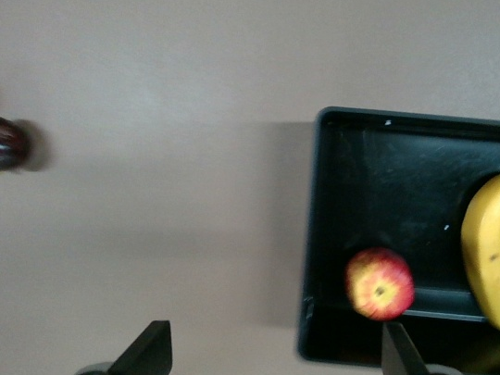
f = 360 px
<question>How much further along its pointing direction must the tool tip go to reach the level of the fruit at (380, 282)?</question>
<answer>197mm</answer>
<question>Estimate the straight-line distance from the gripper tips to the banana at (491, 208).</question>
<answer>298mm</answer>
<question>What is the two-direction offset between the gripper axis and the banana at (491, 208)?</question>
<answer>right by 208mm, up by 41mm</answer>
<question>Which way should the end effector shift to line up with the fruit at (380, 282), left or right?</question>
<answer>right</answer>
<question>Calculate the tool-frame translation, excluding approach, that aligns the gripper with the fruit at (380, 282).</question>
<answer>right by 92mm, down by 33mm</answer>
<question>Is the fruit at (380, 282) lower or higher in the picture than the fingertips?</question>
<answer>higher</answer>
